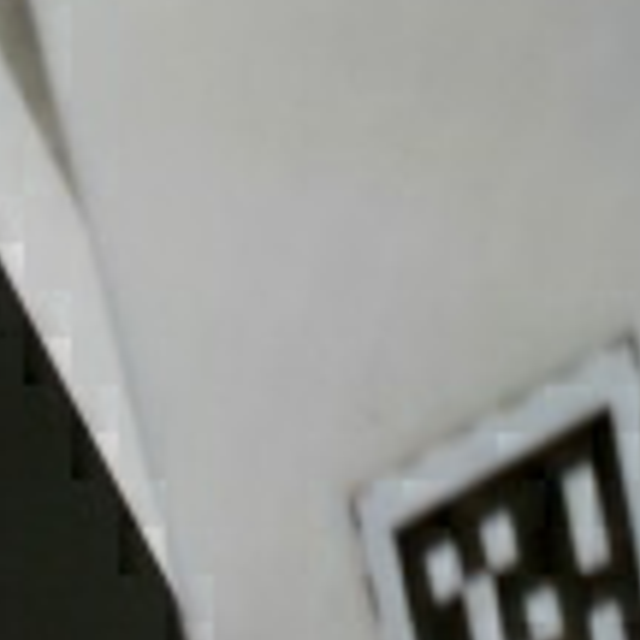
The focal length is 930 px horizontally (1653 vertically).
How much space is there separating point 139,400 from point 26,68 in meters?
0.153

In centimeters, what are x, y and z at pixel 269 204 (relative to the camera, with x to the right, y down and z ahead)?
(-0.4, -0.6, 8.0)

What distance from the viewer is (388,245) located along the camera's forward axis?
0.262 feet

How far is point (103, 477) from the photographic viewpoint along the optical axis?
0.273 meters

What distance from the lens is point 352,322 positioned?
81 mm

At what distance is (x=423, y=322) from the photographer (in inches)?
3.17

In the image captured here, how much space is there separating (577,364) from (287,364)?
0.083 ft

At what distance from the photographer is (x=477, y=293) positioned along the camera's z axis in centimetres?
8.0

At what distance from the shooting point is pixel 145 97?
80 millimetres

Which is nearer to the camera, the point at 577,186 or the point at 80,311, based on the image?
the point at 577,186

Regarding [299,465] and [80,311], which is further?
[80,311]

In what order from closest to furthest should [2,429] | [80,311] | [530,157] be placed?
[530,157] < [80,311] < [2,429]

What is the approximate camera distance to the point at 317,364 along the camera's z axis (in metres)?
0.082

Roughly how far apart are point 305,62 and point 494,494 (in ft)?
0.089

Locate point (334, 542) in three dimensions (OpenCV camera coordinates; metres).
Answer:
(0.001, 0.011, 0.085)

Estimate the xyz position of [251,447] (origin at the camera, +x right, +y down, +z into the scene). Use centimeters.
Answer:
(-0.6, 0.6, 8.4)

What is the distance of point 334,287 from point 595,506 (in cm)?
2.6

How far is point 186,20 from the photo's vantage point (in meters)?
0.078

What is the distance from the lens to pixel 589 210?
0.254 ft

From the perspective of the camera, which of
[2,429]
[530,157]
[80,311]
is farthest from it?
[2,429]

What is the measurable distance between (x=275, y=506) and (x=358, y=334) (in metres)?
0.012
